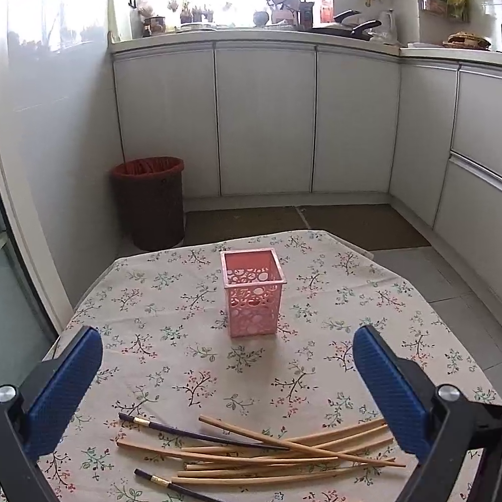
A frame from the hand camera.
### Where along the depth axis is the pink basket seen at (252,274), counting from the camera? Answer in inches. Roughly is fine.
The pink basket seen at (252,274) sits about 17 in away.

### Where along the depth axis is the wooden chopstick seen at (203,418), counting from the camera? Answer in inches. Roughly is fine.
The wooden chopstick seen at (203,418) sits about 12 in away.

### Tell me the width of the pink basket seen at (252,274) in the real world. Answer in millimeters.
I'd say 70 mm.

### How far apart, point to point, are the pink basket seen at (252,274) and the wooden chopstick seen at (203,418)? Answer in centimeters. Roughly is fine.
About 22 cm.

